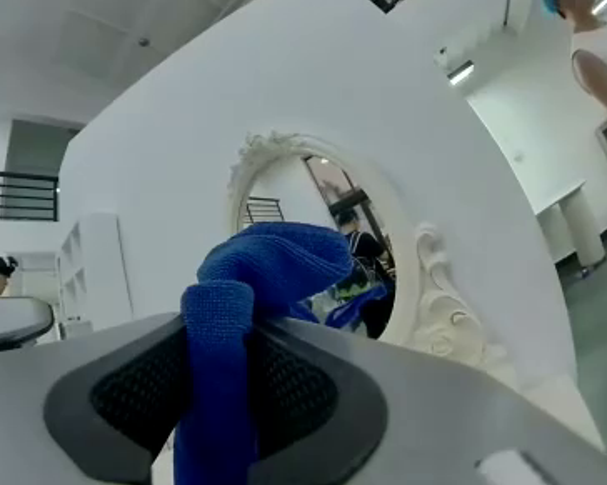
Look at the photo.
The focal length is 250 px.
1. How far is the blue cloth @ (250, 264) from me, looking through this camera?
The depth is 10.2 centimeters.
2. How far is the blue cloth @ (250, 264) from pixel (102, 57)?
That's roughly 550.4 centimeters.
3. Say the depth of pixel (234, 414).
It's roughly 9.6 centimeters from the lens.
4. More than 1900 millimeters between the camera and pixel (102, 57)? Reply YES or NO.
YES
